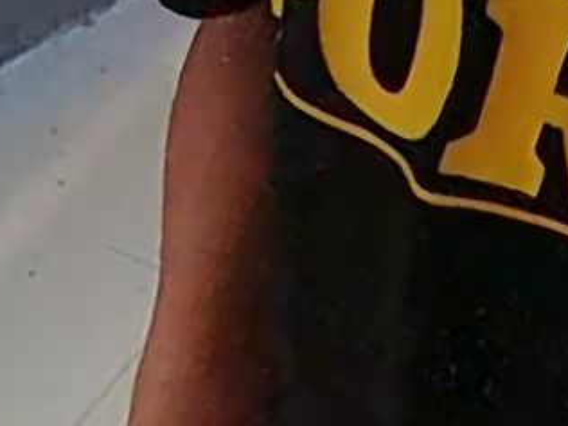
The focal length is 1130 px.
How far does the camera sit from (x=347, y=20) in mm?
278

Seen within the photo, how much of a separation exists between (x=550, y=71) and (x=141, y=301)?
2.118m

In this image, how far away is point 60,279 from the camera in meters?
2.209

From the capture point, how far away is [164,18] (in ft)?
8.572

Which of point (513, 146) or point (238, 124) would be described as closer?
point (513, 146)

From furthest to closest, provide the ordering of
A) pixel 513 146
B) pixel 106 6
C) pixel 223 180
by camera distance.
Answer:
pixel 106 6
pixel 223 180
pixel 513 146

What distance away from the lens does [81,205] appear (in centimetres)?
230.2

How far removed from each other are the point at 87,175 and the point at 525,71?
214.3 cm

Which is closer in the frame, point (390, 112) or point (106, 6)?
point (390, 112)

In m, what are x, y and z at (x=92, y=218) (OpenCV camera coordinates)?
(-0.396, 0.011, 2.306)

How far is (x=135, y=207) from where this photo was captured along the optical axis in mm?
2393

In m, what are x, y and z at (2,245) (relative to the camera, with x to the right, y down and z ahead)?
(-0.556, 0.062, 2.185)

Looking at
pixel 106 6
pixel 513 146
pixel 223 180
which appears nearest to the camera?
pixel 513 146

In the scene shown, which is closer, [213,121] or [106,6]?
[213,121]

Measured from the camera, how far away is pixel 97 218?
91.25 inches

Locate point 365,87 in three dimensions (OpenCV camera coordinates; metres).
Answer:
(0.019, -0.030, 0.282)

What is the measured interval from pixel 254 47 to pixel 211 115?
34 mm

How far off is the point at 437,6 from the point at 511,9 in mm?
22

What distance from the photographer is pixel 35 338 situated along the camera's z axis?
2.138 metres

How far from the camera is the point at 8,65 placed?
2599mm

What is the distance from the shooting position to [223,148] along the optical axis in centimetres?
49.3

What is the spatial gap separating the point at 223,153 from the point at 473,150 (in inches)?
9.47

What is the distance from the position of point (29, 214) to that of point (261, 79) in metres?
1.819
